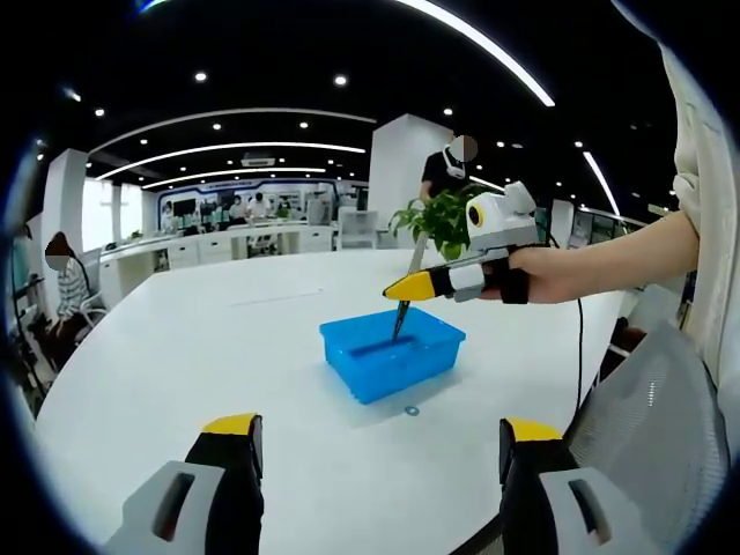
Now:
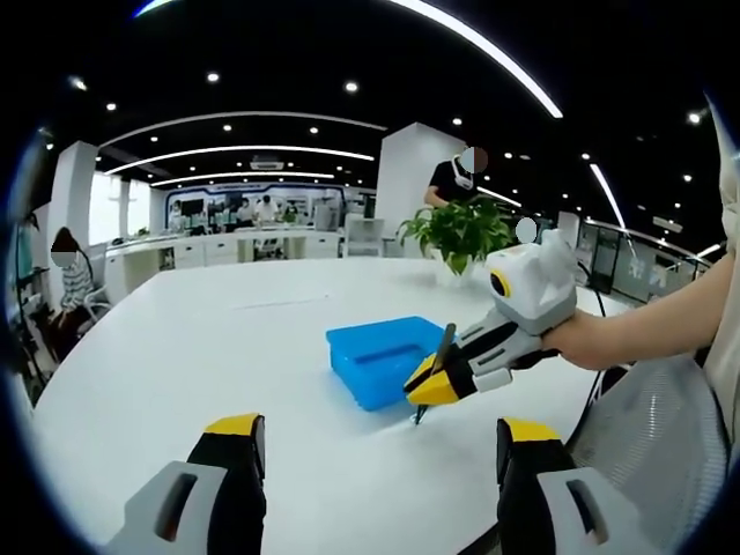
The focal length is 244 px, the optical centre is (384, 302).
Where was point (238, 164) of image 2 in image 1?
[229, 162]
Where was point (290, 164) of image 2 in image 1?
[282, 160]
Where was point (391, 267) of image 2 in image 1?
[385, 258]
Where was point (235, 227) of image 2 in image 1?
[228, 225]
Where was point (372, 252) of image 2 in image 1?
[366, 244]
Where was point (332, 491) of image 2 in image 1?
[330, 486]
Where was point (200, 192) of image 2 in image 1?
[192, 192]
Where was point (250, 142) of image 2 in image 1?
[240, 140]
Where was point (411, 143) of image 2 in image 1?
[402, 135]
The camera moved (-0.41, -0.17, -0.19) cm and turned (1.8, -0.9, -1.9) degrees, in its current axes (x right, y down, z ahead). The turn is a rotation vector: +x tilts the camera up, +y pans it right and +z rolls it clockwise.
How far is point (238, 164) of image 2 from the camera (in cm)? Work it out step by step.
Same point in image 1: (229, 162)
Lens distortion: too large to triangulate
Estimated depth: about 418.5 cm
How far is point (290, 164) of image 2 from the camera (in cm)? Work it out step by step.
Same point in image 1: (282, 160)
Lens distortion: too large to triangulate
Estimated depth: about 457.6 cm
